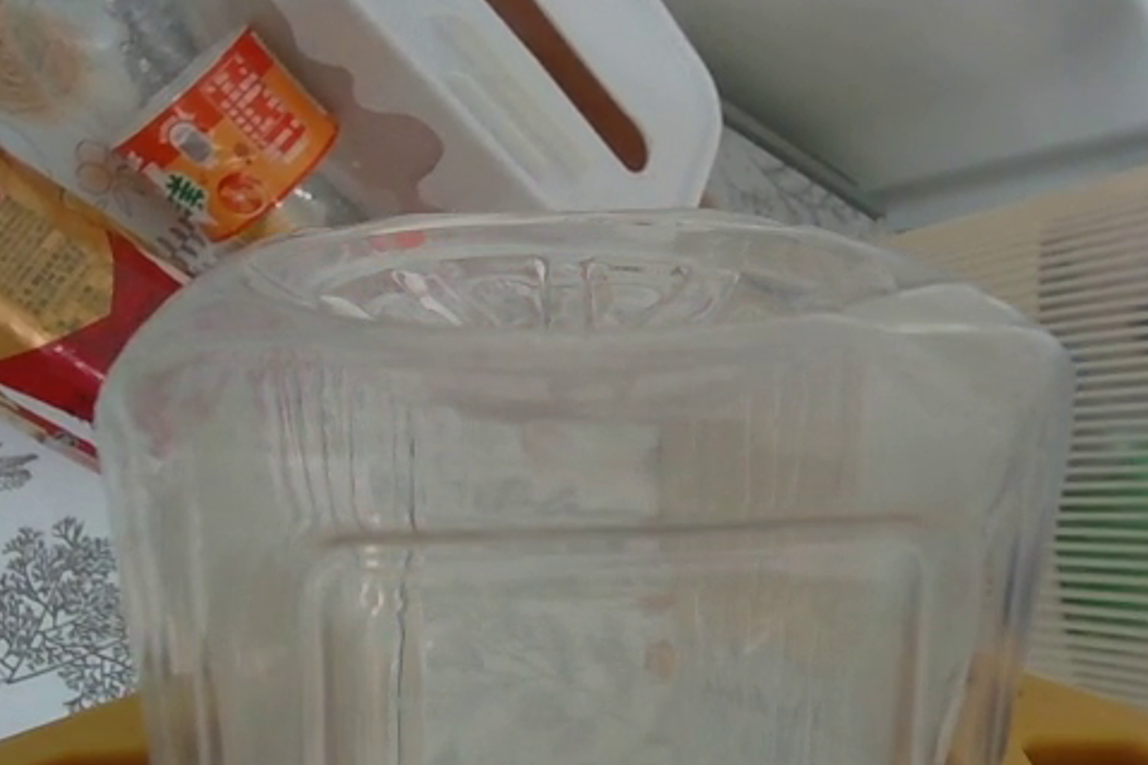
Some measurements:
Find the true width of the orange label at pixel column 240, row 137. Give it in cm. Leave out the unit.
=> 5.3
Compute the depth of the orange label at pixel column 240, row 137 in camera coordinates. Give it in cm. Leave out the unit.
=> 27.9
